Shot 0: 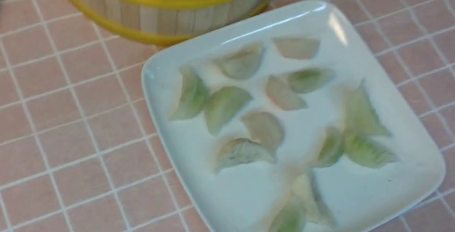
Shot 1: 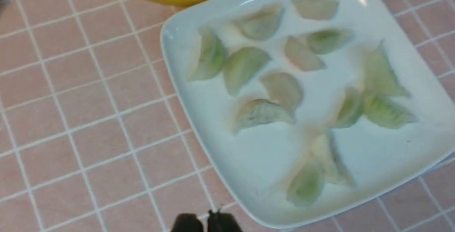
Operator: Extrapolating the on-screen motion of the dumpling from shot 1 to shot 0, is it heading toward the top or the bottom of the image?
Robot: the bottom
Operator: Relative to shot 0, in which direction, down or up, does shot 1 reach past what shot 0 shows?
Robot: down
